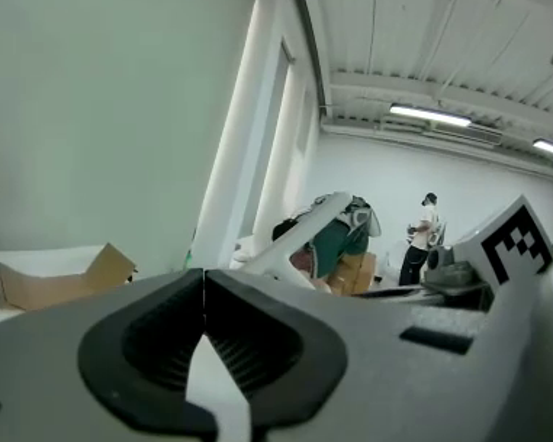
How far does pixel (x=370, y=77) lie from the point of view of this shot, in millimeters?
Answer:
2471 mm.
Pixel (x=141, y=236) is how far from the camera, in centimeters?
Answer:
86 cm.
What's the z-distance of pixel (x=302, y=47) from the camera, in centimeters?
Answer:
174 cm.
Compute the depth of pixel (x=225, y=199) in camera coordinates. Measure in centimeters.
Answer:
123 cm.
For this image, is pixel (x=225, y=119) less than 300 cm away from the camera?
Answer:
Yes.
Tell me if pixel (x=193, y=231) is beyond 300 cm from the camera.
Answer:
No.
